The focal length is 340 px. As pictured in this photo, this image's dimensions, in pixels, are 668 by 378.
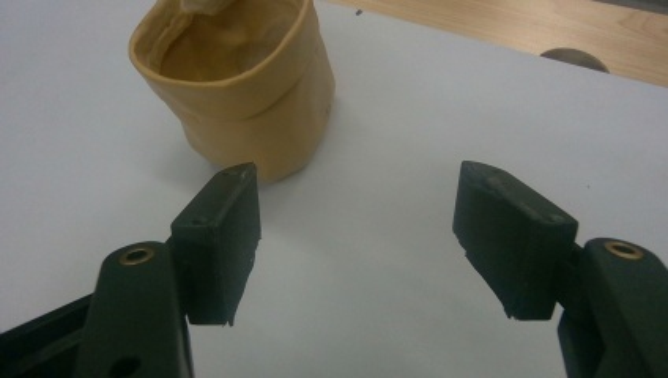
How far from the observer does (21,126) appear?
0.704 feet

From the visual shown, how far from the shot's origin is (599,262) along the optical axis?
64mm

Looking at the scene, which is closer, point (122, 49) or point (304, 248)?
point (304, 248)

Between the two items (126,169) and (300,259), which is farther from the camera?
(126,169)

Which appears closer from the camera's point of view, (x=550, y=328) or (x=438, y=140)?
(x=550, y=328)

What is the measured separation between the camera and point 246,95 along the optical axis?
0.124 meters

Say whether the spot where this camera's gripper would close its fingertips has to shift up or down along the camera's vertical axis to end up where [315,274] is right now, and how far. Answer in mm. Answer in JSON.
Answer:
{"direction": "down", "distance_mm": 34}

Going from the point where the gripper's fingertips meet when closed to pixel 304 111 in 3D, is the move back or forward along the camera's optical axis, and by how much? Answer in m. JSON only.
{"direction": "forward", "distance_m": 0.044}

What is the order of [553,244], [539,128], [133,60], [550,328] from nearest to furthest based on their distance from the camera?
[553,244]
[133,60]
[550,328]
[539,128]

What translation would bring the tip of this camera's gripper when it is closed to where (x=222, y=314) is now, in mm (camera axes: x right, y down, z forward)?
(-32, 20, -40)

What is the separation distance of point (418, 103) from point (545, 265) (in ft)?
0.492

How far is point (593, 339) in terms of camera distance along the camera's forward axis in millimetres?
61

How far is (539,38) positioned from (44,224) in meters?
0.342

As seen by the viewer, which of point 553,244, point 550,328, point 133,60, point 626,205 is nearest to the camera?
point 553,244

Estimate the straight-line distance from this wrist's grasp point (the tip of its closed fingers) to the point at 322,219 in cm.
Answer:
6.5

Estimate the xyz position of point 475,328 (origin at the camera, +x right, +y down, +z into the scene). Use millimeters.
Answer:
(62, 61, 149)

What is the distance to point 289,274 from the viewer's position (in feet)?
0.536

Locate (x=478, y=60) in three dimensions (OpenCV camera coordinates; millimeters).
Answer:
(93, -82, 219)

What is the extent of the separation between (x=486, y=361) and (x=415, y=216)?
2.75 inches

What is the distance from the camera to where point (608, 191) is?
0.175m

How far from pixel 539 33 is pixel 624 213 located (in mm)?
155

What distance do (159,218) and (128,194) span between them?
1.02 inches

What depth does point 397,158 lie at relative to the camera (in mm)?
190

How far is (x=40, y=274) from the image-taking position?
0.169m

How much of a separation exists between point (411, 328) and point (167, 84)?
0.451ft

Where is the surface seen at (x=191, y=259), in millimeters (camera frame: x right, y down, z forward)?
(-29, 14, 70)

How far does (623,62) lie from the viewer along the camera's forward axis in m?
0.239
